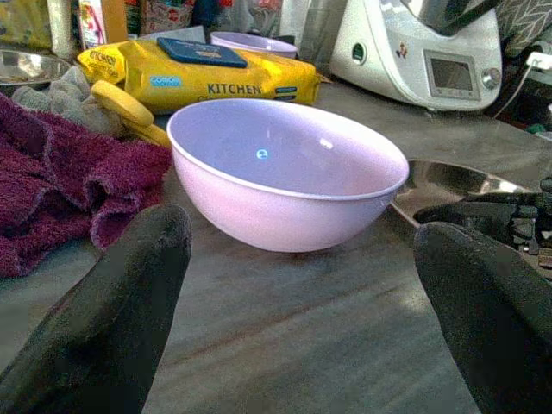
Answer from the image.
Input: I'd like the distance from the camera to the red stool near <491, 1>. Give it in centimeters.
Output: Red stool not visible
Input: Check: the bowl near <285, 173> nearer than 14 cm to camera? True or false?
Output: False
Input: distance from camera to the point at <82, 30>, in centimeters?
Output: 40.4 cm
